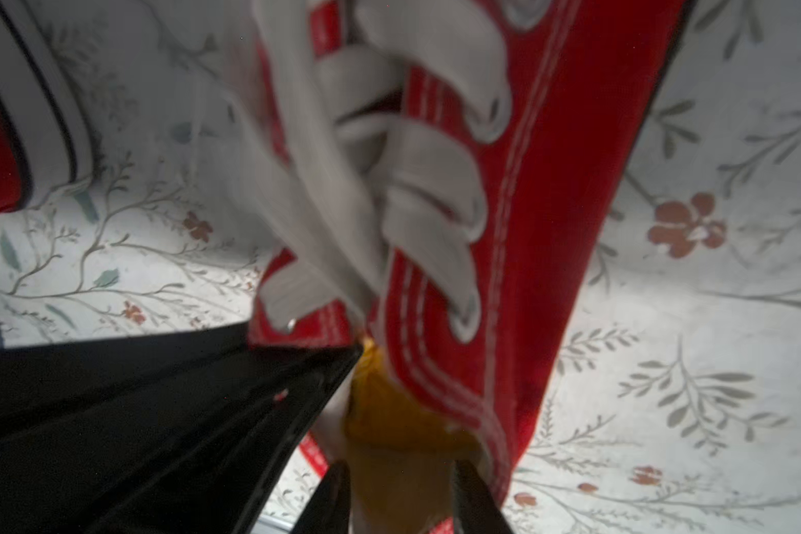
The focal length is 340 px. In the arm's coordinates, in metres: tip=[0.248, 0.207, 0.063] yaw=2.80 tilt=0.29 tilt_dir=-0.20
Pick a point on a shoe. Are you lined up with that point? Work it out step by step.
Shoe: at (8, 134)
Where the gripper would land: (446, 347)
Offset right in the image ≈ -0.154 m
Offset up in the image ≈ 0.075 m
Image right, in the arm's axes = (cos(yaw), sin(yaw)) = (cos(2.80), sin(2.80)) = (-0.942, 0.335)
Image up, in the arm's axes = (-sin(yaw), cos(yaw)) = (-0.335, -0.942)
Move = offset right × image right + offset up × image up = -0.154 × (-0.942, 0.335) + 0.075 × (-0.335, -0.942) = (0.120, -0.122) m
New position = tip + move = (0.248, 0.207) + (0.120, -0.122) = (0.368, 0.085) m
Length of the move = √(0.120² + (-0.122)²) = 0.171 m
Lined up (within 0.02 m)? 0.171 ≥ 0.02, so no
